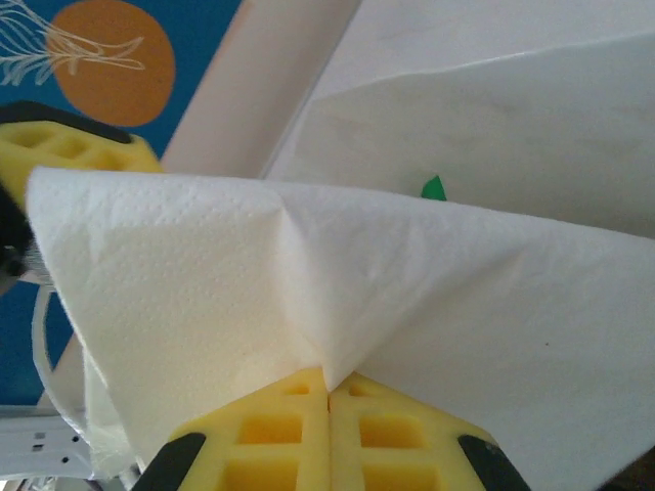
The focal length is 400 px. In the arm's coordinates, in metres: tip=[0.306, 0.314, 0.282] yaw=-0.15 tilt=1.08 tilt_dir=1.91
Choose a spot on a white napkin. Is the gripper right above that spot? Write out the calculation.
White napkin: at (206, 286)
Going straight down, the gripper lands at: (582, 417)
Offset right in the image ≈ -0.007 m
Offset up in the image ≈ 0.018 m
Image right, in the arm's axes = (cos(yaw), sin(yaw)) = (cos(-0.15), sin(-0.15)) = (0.989, -0.149)
Image up, in the arm's axes = (-sin(yaw), cos(yaw)) = (0.149, 0.989)
Move = offset right * image right + offset up * image up = -0.007 * (0.989, -0.149) + 0.018 * (0.149, 0.989) = (-0.004, 0.019) m
Goal = tip + move = (0.306, 0.314) + (-0.004, 0.019) = (0.302, 0.333) m
Length of the move = sqrt((-0.004)^2 + 0.019^2) = 0.019 m
Lined up (within 0.02 m)? 0.019 < 0.02, so yes
